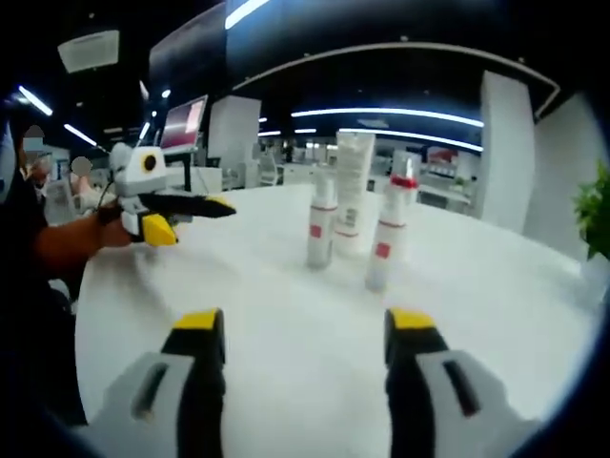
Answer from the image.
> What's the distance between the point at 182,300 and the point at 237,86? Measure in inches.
~193.5 in
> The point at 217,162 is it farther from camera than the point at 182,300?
yes
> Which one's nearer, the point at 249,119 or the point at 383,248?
the point at 383,248
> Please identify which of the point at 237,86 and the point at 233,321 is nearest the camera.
the point at 233,321
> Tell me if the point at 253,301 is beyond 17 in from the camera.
no
